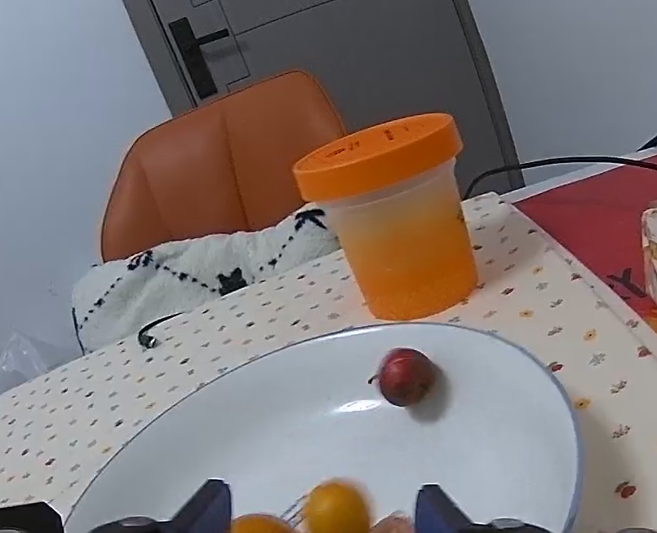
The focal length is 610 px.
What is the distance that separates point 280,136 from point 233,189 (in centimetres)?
12.8

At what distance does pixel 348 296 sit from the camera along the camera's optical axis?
1.446ft

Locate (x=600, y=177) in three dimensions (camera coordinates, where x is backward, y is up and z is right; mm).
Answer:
(-478, 81, 228)

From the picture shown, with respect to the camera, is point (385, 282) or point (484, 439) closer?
point (484, 439)

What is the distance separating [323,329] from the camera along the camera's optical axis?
1.317 ft

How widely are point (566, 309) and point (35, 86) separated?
1.68 meters

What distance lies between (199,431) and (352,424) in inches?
2.97

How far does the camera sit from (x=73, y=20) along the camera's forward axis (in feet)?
5.03

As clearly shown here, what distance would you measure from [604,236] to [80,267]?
165.5 centimetres

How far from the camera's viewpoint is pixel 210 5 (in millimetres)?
1567

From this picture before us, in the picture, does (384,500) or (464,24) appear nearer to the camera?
(384,500)

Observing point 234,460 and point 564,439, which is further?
point 234,460

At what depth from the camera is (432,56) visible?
1682 mm

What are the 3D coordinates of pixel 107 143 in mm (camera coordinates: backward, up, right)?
(-1658, 367, -629)

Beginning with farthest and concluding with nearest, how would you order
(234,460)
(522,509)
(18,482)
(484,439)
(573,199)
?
(573,199)
(18,482)
(234,460)
(484,439)
(522,509)

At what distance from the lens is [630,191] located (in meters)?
0.43

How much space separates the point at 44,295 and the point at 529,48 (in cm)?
154.7

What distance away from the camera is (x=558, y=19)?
3.873 feet

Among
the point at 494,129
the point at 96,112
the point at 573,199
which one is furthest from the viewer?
the point at 494,129

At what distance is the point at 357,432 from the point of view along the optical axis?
266 millimetres

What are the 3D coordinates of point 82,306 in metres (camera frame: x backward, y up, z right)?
(-0.931, -0.057, -0.397)

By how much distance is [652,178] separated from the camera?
43.6cm

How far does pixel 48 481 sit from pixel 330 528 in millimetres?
253
